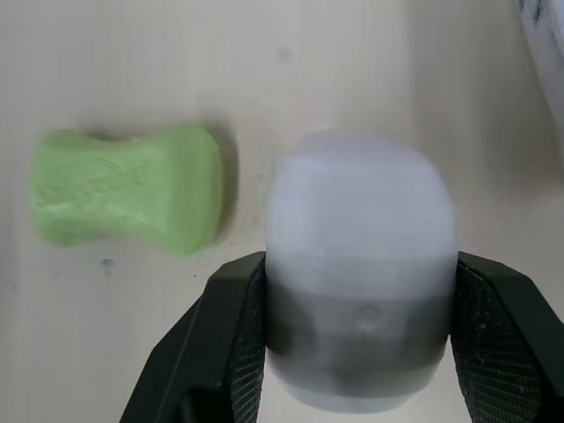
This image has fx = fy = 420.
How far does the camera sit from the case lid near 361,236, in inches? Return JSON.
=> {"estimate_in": 3.1}
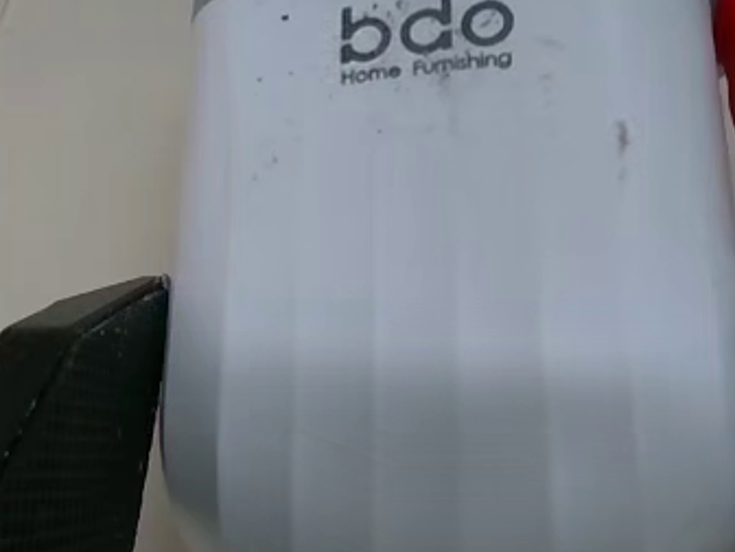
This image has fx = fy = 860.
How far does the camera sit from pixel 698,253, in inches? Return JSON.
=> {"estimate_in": 3.2}
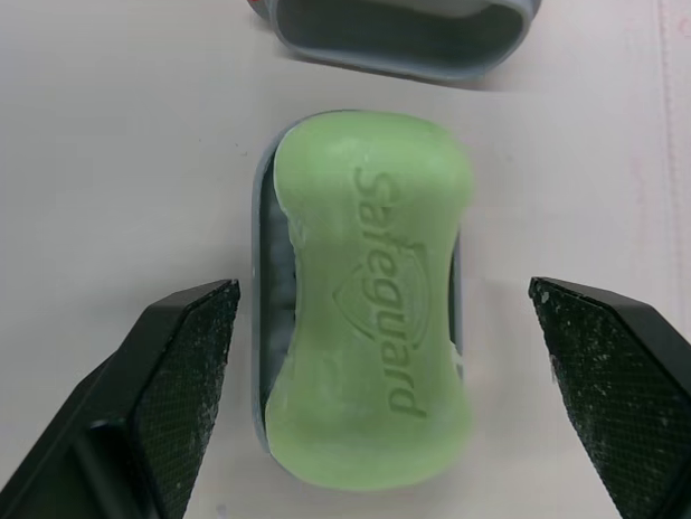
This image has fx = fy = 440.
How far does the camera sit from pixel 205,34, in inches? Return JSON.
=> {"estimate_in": 4.9}
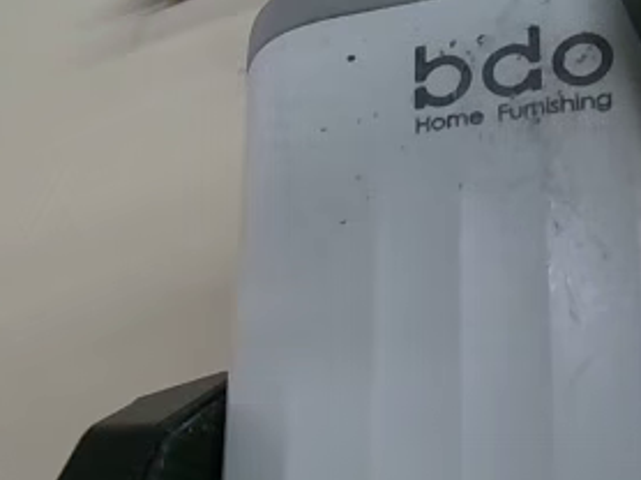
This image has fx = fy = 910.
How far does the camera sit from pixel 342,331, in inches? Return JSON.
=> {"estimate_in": 3.2}
